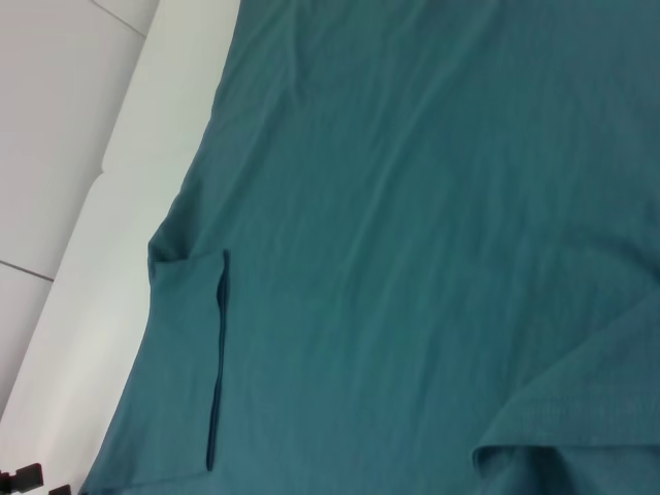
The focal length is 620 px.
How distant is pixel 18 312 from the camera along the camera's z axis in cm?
82.0

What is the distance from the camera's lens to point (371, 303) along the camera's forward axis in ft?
1.344

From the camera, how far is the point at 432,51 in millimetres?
465

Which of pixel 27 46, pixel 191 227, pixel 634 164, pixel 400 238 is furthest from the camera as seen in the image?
pixel 27 46

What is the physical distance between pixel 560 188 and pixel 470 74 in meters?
0.123

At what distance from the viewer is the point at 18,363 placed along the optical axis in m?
0.823

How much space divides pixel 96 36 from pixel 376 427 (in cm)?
76.3

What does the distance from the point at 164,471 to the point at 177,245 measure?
0.695ft

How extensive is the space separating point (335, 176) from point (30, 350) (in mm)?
530

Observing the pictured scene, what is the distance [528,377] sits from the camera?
1.039 feet

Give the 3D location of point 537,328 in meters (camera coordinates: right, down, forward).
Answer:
(0.103, 0.040, 0.322)

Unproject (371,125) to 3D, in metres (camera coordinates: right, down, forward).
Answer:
(0.028, -0.096, 0.482)

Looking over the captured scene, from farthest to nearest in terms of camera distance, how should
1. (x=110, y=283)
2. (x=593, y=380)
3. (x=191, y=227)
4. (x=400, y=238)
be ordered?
(x=110, y=283), (x=191, y=227), (x=400, y=238), (x=593, y=380)

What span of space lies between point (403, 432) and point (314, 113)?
29.7cm

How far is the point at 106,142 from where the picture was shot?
89.9 centimetres

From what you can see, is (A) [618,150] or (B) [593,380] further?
(A) [618,150]

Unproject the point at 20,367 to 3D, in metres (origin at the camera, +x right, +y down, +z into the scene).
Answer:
(-0.402, 0.150, 0.804)

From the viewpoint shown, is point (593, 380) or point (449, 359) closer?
point (593, 380)

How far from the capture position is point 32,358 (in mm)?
784

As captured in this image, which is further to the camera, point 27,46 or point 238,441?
point 27,46

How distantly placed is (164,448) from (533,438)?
323mm

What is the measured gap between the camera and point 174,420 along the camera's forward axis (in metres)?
0.510

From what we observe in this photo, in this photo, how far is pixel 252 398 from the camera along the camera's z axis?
0.460 metres
